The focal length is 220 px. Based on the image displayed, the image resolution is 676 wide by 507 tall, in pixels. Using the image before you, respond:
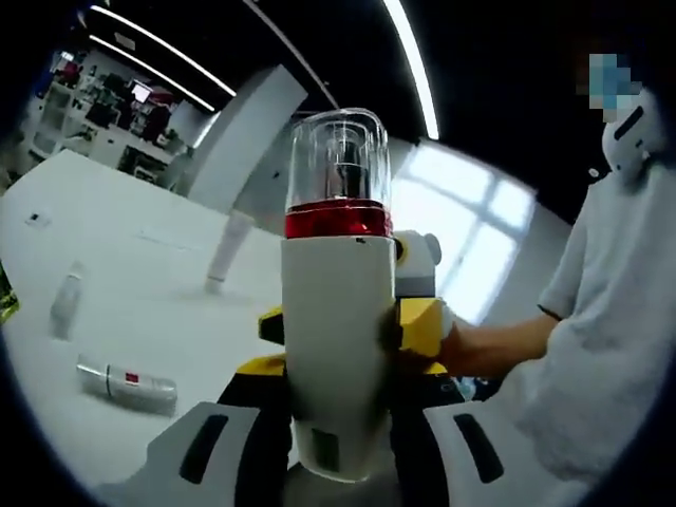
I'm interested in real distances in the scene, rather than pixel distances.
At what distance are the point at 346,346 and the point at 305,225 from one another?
4.4 centimetres

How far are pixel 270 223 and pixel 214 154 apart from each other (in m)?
1.304

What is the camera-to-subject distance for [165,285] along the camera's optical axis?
0.325 m

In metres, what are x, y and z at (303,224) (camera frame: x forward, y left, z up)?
(0.073, 0.013, 0.009)

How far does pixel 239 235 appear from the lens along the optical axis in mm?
422

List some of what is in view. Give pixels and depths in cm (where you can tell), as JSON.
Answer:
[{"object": "white bottle", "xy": [336, 349], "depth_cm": 7.4}, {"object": "small tube", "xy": [127, 383]}, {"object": "white table", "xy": [115, 238]}, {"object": "standing white tube", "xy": [225, 251], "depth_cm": 41.5}, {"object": "small clear bottle", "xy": [66, 301]}]

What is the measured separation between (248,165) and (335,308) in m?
3.222

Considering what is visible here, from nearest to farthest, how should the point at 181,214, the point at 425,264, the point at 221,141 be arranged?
the point at 425,264
the point at 181,214
the point at 221,141

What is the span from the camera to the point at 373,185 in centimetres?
7.7

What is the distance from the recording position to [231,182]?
268.9cm

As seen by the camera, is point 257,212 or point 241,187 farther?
point 257,212

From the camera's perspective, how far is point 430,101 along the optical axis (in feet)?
5.480

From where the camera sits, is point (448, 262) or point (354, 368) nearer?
point (354, 368)

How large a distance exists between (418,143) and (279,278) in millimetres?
2740

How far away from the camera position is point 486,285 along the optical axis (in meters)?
1.933

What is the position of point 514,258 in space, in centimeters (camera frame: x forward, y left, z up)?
(183.6, -181.1, -5.2)

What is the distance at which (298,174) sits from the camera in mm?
77

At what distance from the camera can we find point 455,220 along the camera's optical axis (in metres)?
2.231
